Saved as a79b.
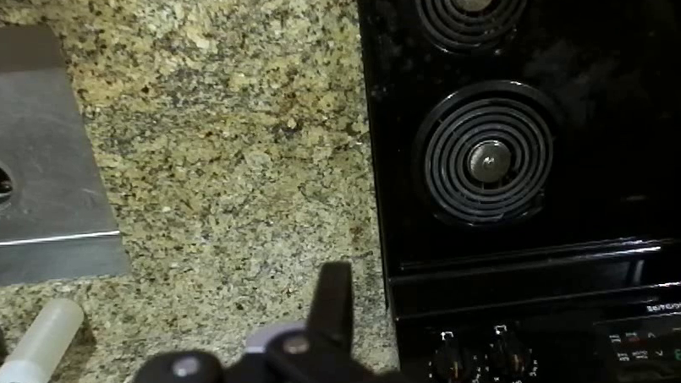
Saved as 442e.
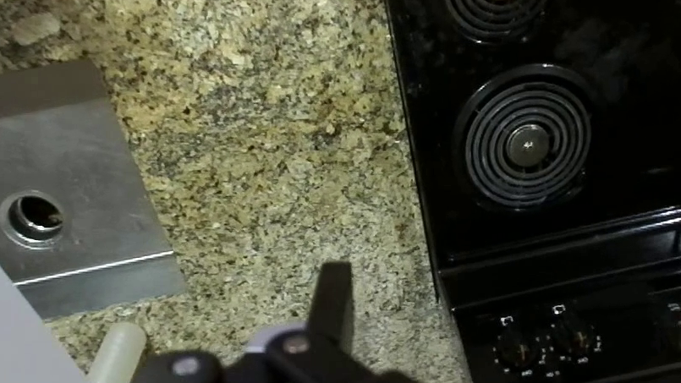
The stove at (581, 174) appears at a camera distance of 913 mm.
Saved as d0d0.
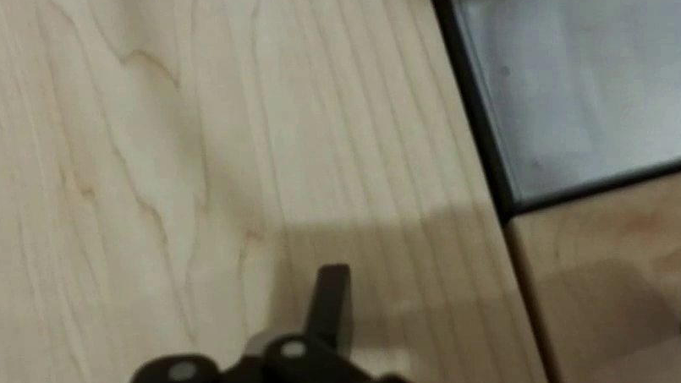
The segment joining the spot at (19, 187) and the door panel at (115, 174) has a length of 27 mm.
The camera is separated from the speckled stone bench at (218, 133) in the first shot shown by 925 mm.
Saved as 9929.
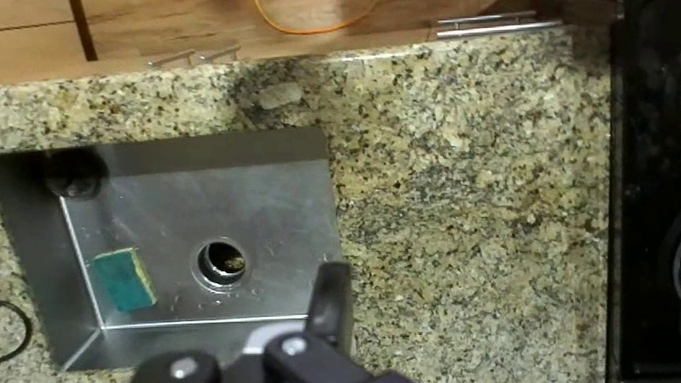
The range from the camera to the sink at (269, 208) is 1117 mm.
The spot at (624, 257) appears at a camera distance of 825 mm.
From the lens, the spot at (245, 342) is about 1121 mm away.
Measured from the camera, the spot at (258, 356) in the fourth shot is 115 mm away.
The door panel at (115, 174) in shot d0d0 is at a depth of 184 mm.
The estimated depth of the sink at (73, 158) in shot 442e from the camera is 1105 mm.
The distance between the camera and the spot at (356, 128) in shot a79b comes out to 924 mm.
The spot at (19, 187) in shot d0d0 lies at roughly 186 mm from the camera.
